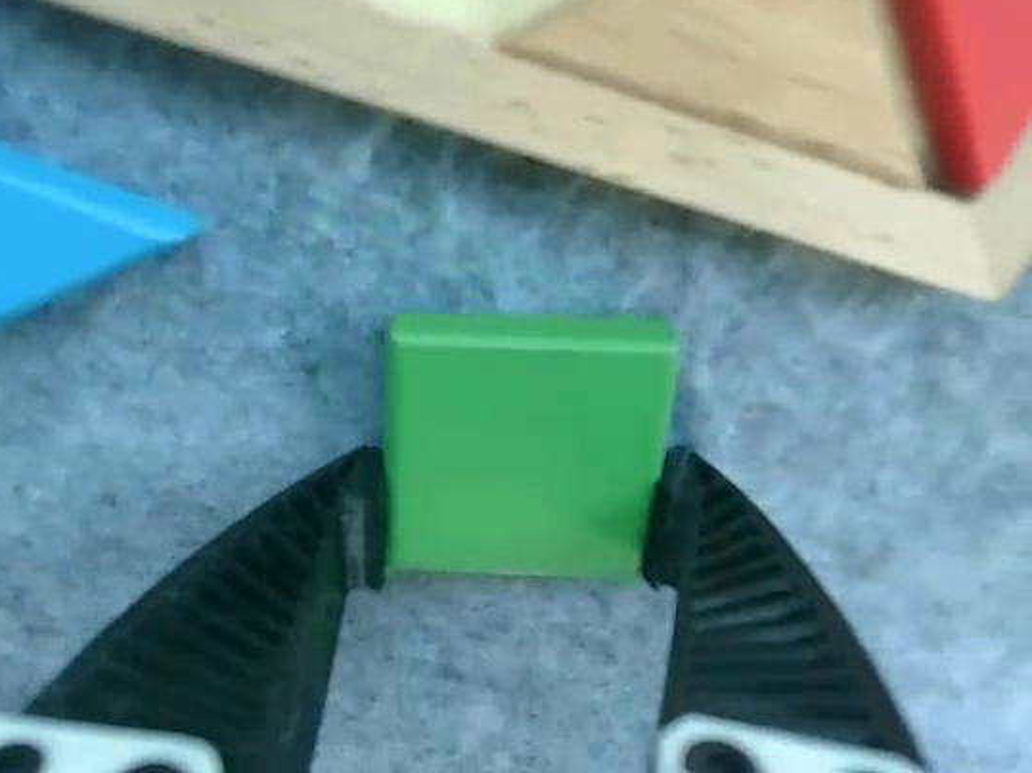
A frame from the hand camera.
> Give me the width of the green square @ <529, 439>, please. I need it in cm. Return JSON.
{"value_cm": 3.4}
